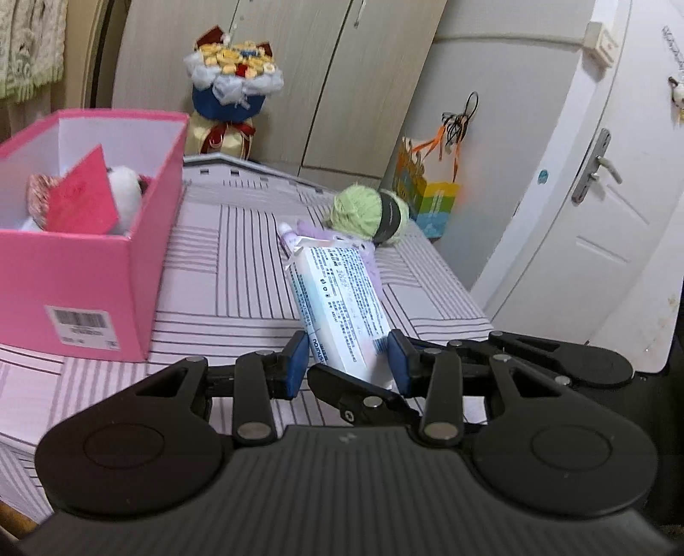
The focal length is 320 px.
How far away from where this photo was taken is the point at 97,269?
5.30 inches

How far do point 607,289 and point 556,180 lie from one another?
70.3 centimetres

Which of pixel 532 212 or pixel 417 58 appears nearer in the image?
pixel 532 212

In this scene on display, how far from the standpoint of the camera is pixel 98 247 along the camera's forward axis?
12.8 centimetres

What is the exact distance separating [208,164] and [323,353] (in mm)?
497

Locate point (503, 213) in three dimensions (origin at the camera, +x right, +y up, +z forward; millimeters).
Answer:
(388, 122, 707)

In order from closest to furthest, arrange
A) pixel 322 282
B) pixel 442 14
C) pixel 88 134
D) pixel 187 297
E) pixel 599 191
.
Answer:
pixel 322 282 < pixel 187 297 < pixel 88 134 < pixel 599 191 < pixel 442 14

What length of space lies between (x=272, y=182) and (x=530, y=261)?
0.694 meters

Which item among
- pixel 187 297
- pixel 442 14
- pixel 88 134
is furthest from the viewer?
pixel 442 14

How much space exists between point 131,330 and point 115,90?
0.992 metres

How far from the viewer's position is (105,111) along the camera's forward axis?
29.0 centimetres

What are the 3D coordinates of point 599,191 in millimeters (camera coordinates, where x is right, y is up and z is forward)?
(725, 205, 675)

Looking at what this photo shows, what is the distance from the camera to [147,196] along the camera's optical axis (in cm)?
17.3

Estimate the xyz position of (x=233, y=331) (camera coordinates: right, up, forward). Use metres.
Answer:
(-0.094, -0.057, 0.254)

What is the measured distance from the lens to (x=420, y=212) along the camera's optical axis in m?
0.856

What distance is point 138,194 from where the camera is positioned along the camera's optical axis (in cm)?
26.8

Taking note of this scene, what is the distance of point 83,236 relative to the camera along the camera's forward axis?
0.122m

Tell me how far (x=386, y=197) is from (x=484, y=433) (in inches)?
15.02

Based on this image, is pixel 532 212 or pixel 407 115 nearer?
pixel 532 212

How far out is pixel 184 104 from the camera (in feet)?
2.745

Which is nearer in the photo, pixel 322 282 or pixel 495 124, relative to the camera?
pixel 322 282

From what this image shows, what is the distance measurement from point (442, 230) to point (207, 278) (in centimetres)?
75.9

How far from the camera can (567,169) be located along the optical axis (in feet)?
2.040
